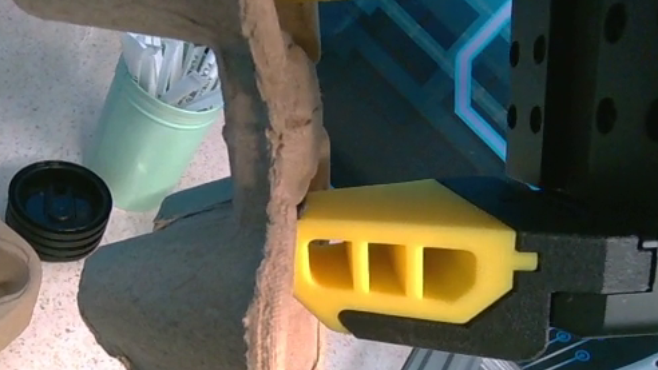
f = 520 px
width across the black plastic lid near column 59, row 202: 8.5 cm
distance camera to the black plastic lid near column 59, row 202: 49.1 cm
